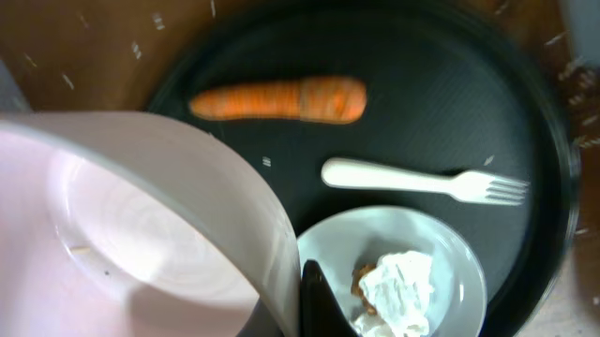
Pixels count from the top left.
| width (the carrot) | 26 millimeters |
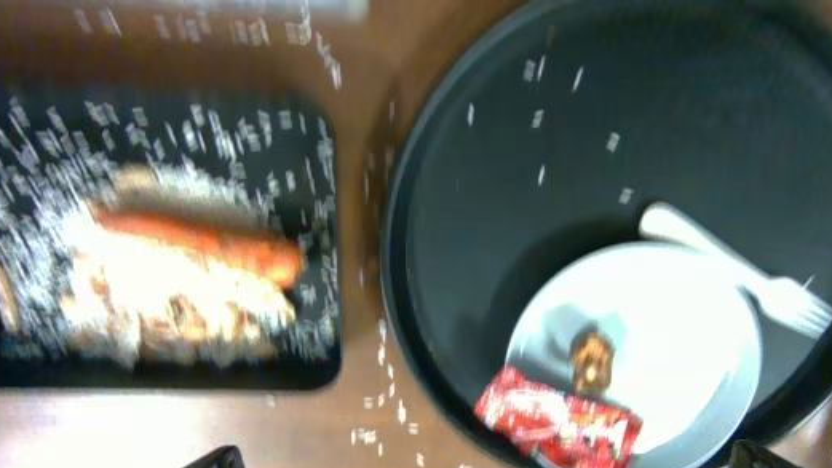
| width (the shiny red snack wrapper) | 49 millimeters |
